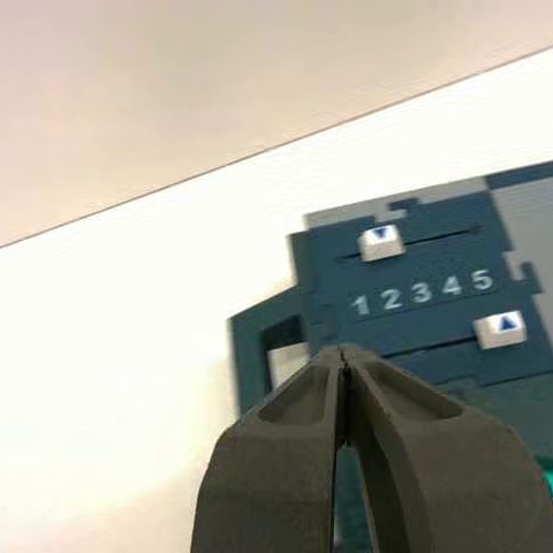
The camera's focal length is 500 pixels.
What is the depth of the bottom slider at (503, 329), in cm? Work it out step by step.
True span ≈ 2.0 cm
Endpoints: (477, 336), (524, 324)
Span in the image = √((524 − 477)² + (336 − 324)²) = 49 px
Distance from the camera = focal length × true span ÷ span in the image = 500 × 2.0 ÷ 49 = 20.4 cm
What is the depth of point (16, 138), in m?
0.331
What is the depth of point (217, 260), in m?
0.368
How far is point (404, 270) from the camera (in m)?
0.250
